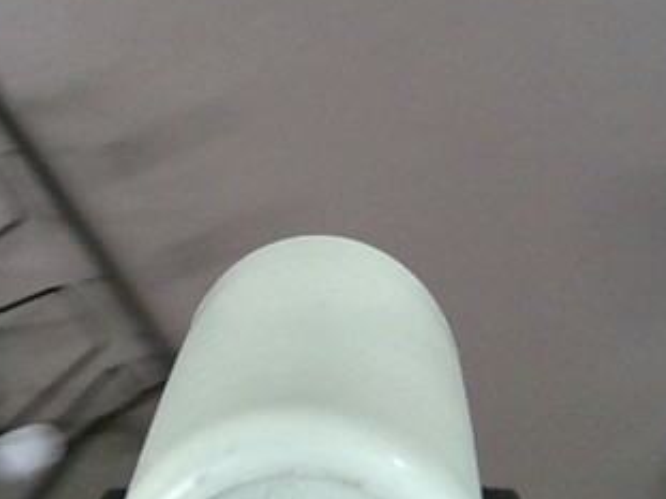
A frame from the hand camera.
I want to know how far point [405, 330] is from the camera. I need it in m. 0.166 metres.
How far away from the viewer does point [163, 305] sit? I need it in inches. 19.5 inches.
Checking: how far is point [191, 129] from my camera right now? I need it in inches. 18.3 inches.
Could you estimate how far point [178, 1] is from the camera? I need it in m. 0.448 metres.
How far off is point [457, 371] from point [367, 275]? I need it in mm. 29 millimetres.
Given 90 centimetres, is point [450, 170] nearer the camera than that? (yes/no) Yes.
